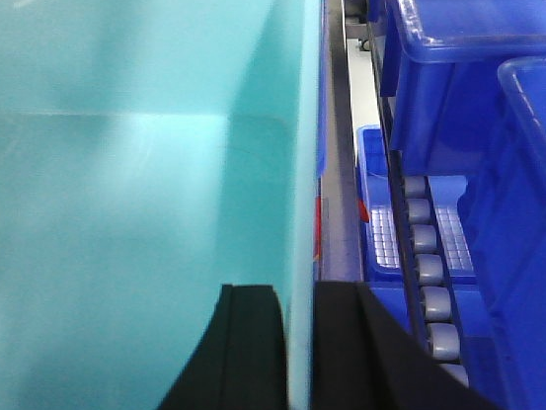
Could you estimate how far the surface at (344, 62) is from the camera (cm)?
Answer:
65 cm.
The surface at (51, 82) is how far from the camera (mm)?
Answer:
216 mm.
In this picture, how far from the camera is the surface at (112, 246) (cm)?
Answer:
21 cm.
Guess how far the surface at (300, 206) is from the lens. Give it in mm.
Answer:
137 mm.
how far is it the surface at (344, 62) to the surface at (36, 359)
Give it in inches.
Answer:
21 in.
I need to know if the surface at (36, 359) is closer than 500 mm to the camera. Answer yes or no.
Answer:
Yes.
